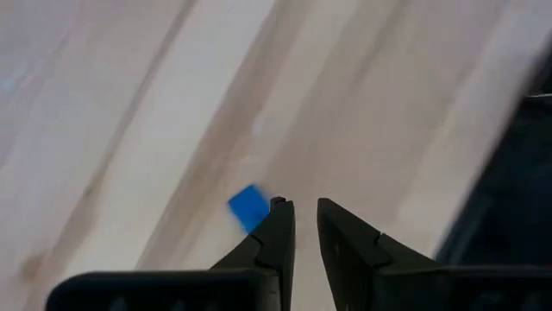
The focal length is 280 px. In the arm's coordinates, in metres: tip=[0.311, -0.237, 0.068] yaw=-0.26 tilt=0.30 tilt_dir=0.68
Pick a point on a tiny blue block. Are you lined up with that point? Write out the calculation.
Tiny blue block: pixel (248, 208)
Going straight down, the gripper lands at: (272, 175)
Offset right in the picture ~ -0.017 m
Offset up in the picture ~ -0.019 m
Picture right, in the arm's axes = (cos(yaw), sin(yaw)) = (cos(-0.26), sin(-0.26)) = (0.966, -0.257)
Picture up, in the arm's axes = (-sin(yaw), cos(yaw)) = (0.257, 0.966)
Move = offset right * picture right + offset up * picture up = -0.017 * (0.966, -0.257) + (-0.019) * (0.257, 0.966) = (-0.021, -0.014) m
New position = tip + move = (0.311, -0.237) + (-0.021, -0.014) = (0.290, -0.251) m
Distance to move = sqrt((-0.021)**2 + (-0.014)**2) = 0.025 m
Lined up (within 0.02 m)? 0.025 >= 0.02, so no
